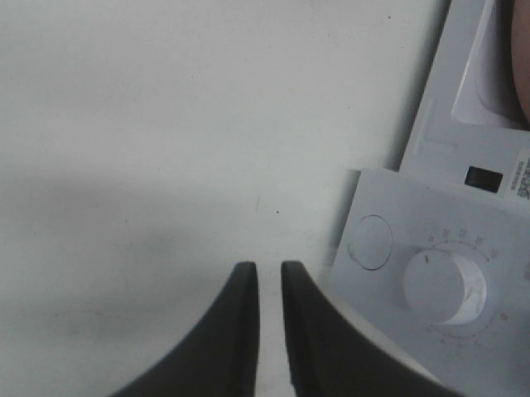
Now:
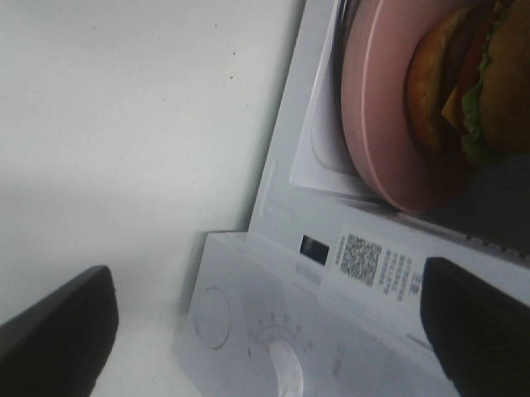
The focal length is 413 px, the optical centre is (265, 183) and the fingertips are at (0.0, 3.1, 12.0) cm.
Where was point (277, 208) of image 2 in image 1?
[436, 143]
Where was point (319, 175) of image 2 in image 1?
[482, 114]
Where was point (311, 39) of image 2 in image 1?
out of view
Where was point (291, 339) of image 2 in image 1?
[469, 251]
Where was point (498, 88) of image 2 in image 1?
out of view
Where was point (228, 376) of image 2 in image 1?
[391, 293]
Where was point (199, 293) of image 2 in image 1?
[354, 222]
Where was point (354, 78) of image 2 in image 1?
out of view
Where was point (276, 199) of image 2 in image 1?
[434, 136]
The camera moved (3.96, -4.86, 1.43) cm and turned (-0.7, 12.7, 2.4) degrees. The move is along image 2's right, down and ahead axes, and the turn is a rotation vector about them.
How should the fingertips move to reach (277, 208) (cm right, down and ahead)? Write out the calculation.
Match in image 1: (436, 143)
Lens distortion: small
Corrected for the turn = (436, 143) rotated by (0.7, -12.7, -2.4) degrees = (335, 136)
Shift in y = 136 - 208 = -72 px
Pixels from centre = 136 - 183 = -47 px
Depth = (focal length * move down - pixels from centre * move ahead) / shift = (413 * (-4.86) - (-47) * 1.43) / (-72) = (-2007.18 - (-67.21)) / (-72) = -1939.97 / (-72) = 26.9 cm
Right of the camera = (x - centre x) * depth / focal length = (277 - 265) * 26.9 / 413 = 0.8 cm
Down from the camera = (y - centre y) * depth / focal length = (208 - 183) * 26.9 / 413 = 1.6 cm
Offset = (right, down, depth) - fingertips = (0.8, 1.6, 26.9) - (0.0, 3.1, 12.0) = (0.8, -1.5, 14.9) cm
Is that point where the fingertips would close? no
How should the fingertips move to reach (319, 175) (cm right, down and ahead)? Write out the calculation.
Match in image 1: (482, 114)
Lens distortion: small
Corrected for the turn = (482, 114) rotated by (0.7, -12.7, -2.4) degrees = (373, 108)
Shift in y = 108 - 175 = -67 px
Pixels from centre = 108 - 183 = -75 px
Depth = (focal length * move down - pixels from centre * move ahead) / shift = (413 * (-4.86) - (-75) * 1.43) / (-67) = (-2007.18 - (-107.25)) / (-67) = -1899.93 / (-67) = 28.4 cm
Right of the camera = (x - centre x) * depth / focal length = (319 - 265) * 28.4 / 413 = 3.7 cm
Down from the camera = (y - centre y) * depth / focal length = (175 - 183) * 28.4 / 413 = -0.6 cm
Offset = (right, down, depth) - fingertips = (3.7, -0.6, 28.4) - (0.0, 3.1, 12.0) = (3.7, -3.7, 16.4) cm
Is that point where the fingertips would close? no
